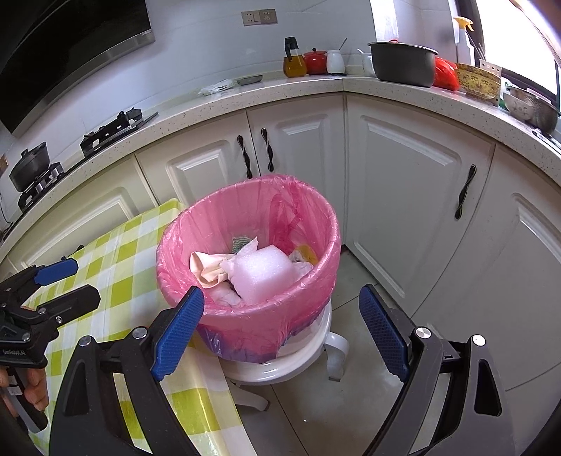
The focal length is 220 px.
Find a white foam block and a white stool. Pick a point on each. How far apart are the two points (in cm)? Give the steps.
White foam block: at (265, 273), depth ≈ 26.5 cm
White stool: at (304, 347), depth ≈ 33.7 cm
Gap in the image plane ≈ 16.1 cm
Depth gap = 33.7 - 26.5 = 7.2 cm
Straight-line distance = √(gap in the image plane² + depth gap²) = √(16.1² + 7.2²) = 17.6 cm
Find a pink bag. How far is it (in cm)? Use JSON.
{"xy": [279, 209], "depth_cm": 36.5}
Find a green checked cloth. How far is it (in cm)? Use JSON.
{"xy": [117, 263], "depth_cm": 35.6}
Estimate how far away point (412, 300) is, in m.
0.610
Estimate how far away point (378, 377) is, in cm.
59.7
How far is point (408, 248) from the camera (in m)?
0.562
